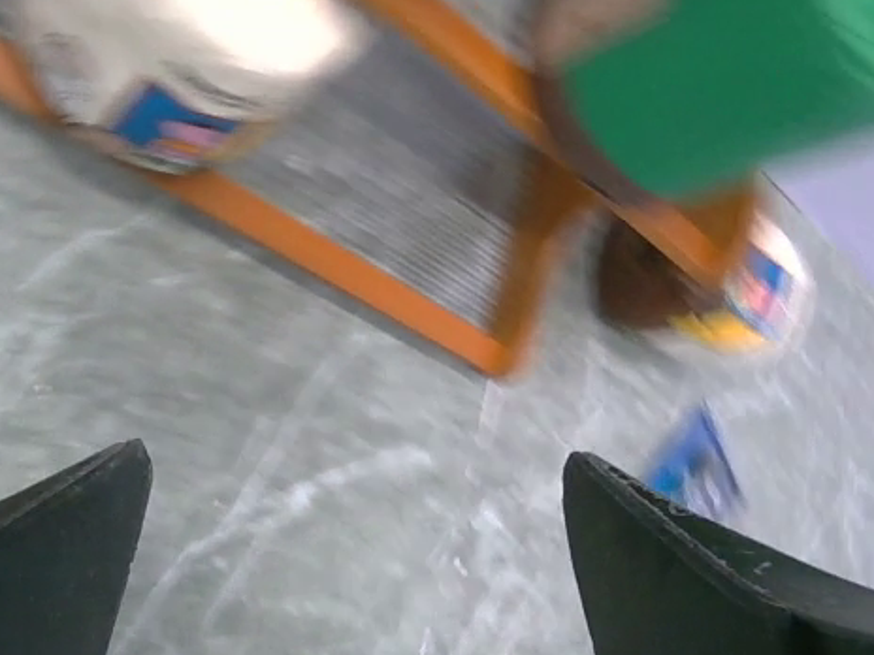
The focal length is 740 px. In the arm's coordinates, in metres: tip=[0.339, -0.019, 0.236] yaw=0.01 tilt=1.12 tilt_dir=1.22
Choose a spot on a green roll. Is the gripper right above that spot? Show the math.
Green roll: pixel (788, 46)
Spot straight below the gripper: (73, 460)
Error right in the picture ≈ 0.132 m
Error up in the picture ≈ 0.125 m
Picture right, in the arm's axes = (cos(yaw), sin(yaw)) = (cos(0.01), sin(0.01)) = (1.000, 0.010)
Picture up, in the arm's axes = (-sin(yaw), cos(yaw)) = (-0.010, 1.000)
Move = error right × picture right + error up × picture up = 0.132 × (1.000, 0.010) + 0.125 × (-0.010, 1.000) = (0.131, 0.126) m
Target = tip + move = (0.339, -0.019) + (0.131, 0.126) = (0.470, 0.107) m
Length of the move = √(0.131² + 0.126²) = 0.182 m
Lined up (within 0.02 m)? 0.182 ≥ 0.02, so no
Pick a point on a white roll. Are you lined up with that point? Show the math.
White roll: pixel (172, 36)
Spot straight below the gripper: (73, 460)
Error right in the picture ≈ -0.009 m (measured in the arm's xy plane; from this camera angle, the point appears right of the landing spot)
Error up in the picture ≈ 0.137 m
Picture right, in the arm's axes = (cos(yaw), sin(yaw)) = (cos(0.01), sin(0.01)) = (1.000, 0.010)
Picture up, in the arm's axes = (-sin(yaw), cos(yaw)) = (-0.010, 1.000)
Move = error right × picture right + error up × picture up = -0.009 × (1.000, 0.010) + 0.137 × (-0.010, 1.000) = (-0.010, 0.137) m
Target = tip + move = (0.339, -0.019) + (-0.010, 0.137) = (0.329, 0.118) m
Length of the move = √((-0.010)² + 0.137²) = 0.137 m
Lined up (within 0.02 m)? 0.137 ≥ 0.02, so no
